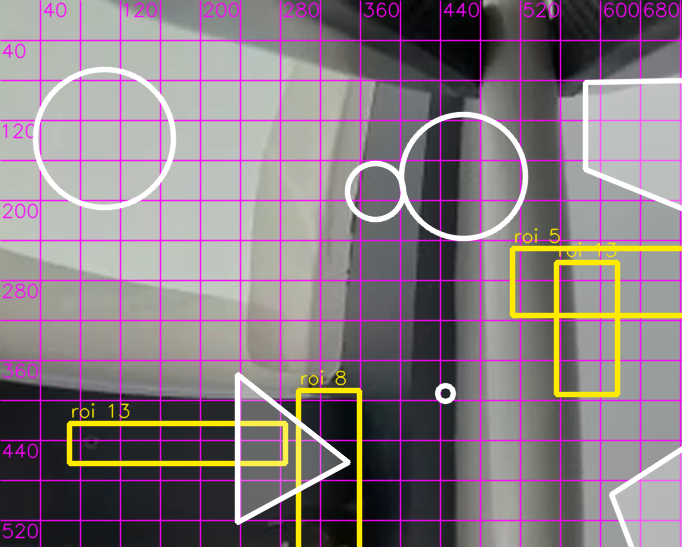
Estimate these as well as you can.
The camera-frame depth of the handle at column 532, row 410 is 0.074 meters.
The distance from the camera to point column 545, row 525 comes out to 0.068 meters.
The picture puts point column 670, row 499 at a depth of 0.107 meters.
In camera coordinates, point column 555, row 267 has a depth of 0.079 meters.
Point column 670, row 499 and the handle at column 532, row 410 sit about 0.117 meters from each other.
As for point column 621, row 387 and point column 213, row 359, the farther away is point column 213, row 359.
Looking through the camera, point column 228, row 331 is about 0.259 meters away.
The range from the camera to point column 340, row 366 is 0.260 meters.
